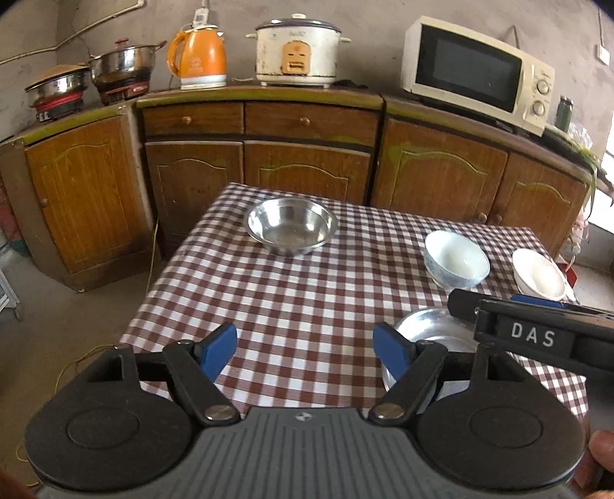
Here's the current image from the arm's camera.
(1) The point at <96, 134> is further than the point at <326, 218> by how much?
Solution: 13.0 centimeters
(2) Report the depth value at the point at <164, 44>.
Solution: 80.3 centimeters
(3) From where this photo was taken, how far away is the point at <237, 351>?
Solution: 35.5 centimeters
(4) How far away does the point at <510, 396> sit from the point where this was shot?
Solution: 5.6 centimeters
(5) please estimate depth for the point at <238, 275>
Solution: 46.2 centimeters
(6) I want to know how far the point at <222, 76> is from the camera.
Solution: 79.5 centimeters
